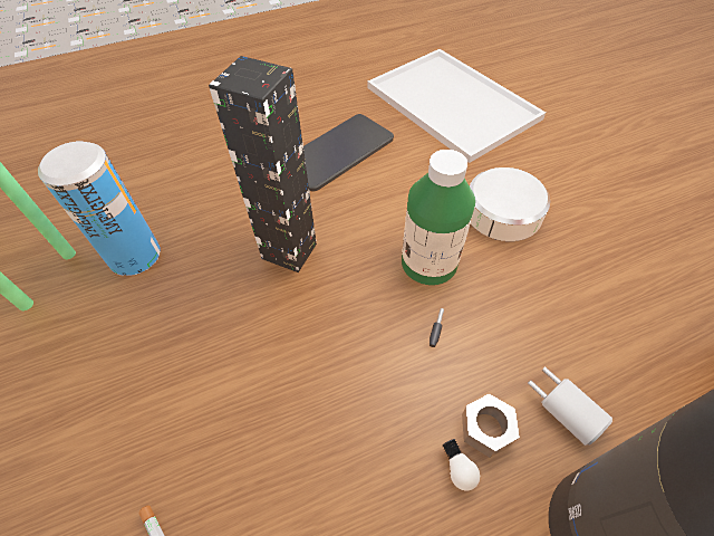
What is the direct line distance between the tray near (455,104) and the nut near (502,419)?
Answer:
43.5 cm.
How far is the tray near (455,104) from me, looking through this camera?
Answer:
62.6 cm.
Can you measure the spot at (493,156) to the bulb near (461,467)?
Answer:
37.9 cm.
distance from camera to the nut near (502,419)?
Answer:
36.6 cm.
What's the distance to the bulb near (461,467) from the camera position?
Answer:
33.6 cm.
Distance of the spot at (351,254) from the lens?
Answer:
48.0 cm.
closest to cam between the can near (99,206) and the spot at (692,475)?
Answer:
The spot at (692,475).
